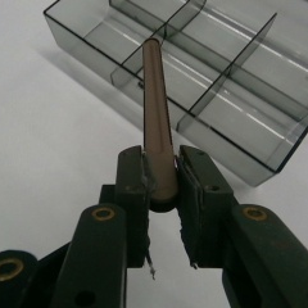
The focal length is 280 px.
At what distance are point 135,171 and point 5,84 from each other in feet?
0.606

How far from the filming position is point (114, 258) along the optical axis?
0.056 metres

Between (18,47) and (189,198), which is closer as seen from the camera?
(189,198)

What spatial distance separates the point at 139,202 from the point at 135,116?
140mm

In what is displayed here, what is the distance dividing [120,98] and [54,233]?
10.9cm

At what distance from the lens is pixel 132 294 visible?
0.544 ft

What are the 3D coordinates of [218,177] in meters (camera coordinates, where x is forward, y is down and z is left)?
(0.083, 0.007, -0.019)

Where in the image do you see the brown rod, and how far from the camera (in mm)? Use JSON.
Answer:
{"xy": [157, 108], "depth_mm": 129}

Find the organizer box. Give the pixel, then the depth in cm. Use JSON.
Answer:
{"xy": [252, 84], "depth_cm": 20.1}

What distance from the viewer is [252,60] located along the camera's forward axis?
0.225 m

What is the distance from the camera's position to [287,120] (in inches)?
7.91

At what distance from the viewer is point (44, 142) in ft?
0.659

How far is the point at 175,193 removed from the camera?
0.310 ft

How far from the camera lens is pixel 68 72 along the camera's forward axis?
0.223m

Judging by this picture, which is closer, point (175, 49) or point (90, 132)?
point (90, 132)

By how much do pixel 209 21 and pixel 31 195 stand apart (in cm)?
20.0

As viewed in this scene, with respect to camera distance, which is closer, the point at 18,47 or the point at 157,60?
the point at 157,60

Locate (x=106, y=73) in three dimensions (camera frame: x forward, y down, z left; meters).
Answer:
(0.197, -0.057, 0.034)

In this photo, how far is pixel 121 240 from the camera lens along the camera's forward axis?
61mm
